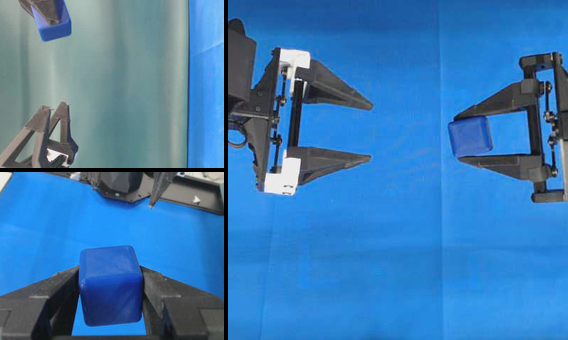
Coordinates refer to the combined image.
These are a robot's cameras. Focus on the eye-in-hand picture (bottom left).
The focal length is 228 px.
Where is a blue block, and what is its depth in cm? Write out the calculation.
Pixel: (110, 285)
Opposite edges: (79, 288), (143, 282)
Size in the image = √((143 − 79)² + (288 − 282)²) = 64 px
True size ≈ 3.3 cm
Distance from the camera = focal length × true size ÷ size in the image = 228 × 3.3 ÷ 64 = 11.8 cm
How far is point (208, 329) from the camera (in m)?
0.078
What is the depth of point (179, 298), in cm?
8.8
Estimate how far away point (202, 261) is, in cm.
59.9
